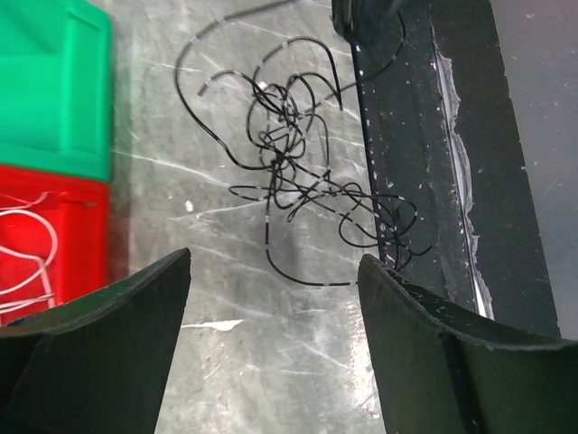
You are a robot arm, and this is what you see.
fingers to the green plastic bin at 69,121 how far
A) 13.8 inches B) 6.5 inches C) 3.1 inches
B)
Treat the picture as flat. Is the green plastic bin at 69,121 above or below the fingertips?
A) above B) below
A)
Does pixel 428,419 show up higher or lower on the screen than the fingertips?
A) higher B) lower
B)
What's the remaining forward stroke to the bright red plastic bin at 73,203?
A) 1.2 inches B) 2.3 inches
B)
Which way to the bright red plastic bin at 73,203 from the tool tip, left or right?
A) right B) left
B)
